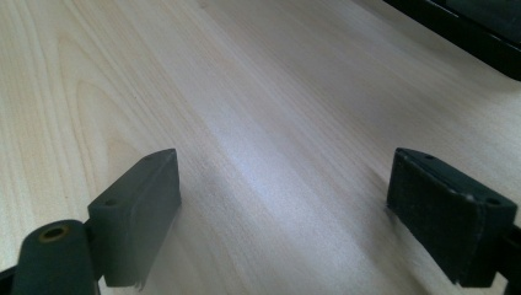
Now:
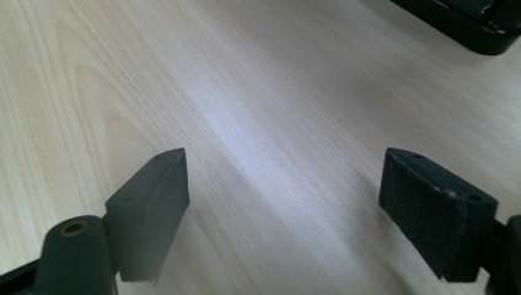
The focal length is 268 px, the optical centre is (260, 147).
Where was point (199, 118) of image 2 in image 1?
[214, 144]
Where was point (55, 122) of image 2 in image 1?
[50, 144]
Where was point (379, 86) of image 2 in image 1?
[411, 113]
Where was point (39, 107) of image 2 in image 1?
[33, 126]
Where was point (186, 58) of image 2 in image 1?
[198, 76]
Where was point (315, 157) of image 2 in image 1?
[346, 194]
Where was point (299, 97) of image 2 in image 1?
[324, 123]
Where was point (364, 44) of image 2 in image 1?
[392, 67]
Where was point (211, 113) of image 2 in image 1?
[227, 139]
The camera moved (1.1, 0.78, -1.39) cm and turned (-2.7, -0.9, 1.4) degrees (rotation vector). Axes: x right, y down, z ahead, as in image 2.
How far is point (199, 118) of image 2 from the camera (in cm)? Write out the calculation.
In image 1: (214, 144)
Lens distortion: small
Corrected for the turn = (214, 144) rotated by (2.7, 0.9, -1.4) degrees = (218, 132)
Disparity in x = 218 − 199 = 19 px
Pixels from centre = 218 − 260 = -42 px
Depth = (focal length × move right − pixels from centre × move ahead) ÷ disparity = (268 × 1.1 − (-42) × (-1.39)) ÷ 19 = (294.8 − 58.38) ÷ 19 = 236.42 ÷ 19 = 12.4 cm
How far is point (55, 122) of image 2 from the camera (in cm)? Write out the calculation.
In image 1: (50, 144)
Lens distortion: small
Corrected for the turn = (50, 144) rotated by (2.7, 0.9, -1.4) degrees = (56, 136)
Disparity in y = 136 − 122 = 14 px
Pixels from centre = 136 − 147 = -11 px
Depth = (focal length × move down − pixels from centre × move ahead) ÷ disparity = (268 × 0.78 − (-11) × (-1.39)) ÷ 14 = (209.04 − 15.29) ÷ 14 = 193.75 ÷ 14 = 13.8 cm
